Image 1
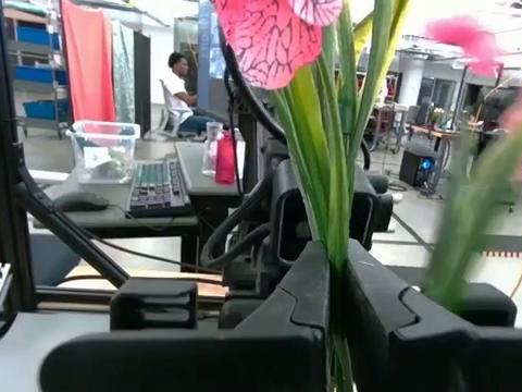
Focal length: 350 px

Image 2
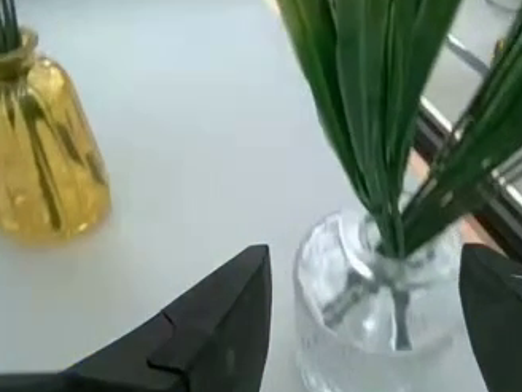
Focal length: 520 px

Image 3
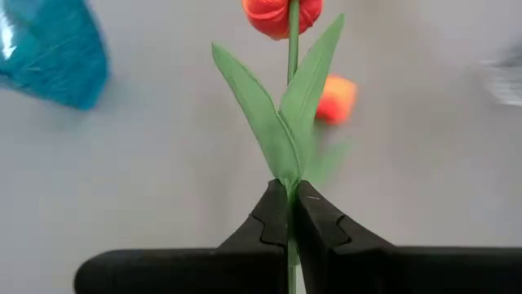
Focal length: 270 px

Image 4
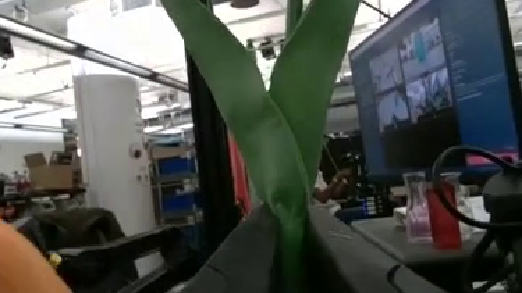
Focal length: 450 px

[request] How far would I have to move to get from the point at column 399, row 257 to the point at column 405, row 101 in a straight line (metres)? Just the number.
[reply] 0.428
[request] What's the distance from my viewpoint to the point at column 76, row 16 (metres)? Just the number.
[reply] 3.631
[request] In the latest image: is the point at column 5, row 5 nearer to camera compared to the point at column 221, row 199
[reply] Nope.
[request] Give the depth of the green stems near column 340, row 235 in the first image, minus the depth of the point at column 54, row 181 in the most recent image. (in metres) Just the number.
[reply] -3.375
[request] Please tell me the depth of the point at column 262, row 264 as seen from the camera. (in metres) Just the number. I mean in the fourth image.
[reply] 0.073
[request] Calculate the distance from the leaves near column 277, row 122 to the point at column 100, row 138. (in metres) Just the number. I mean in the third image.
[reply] 0.174
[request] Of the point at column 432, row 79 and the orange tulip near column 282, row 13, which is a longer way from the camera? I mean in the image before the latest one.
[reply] point at column 432, row 79
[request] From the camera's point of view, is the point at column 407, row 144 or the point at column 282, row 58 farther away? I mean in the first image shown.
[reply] point at column 407, row 144
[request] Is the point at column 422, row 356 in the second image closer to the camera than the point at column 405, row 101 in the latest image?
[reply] Yep.
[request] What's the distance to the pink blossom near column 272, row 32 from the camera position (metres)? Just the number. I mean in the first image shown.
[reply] 0.085
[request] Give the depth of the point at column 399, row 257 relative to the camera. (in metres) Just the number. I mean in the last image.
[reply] 0.811
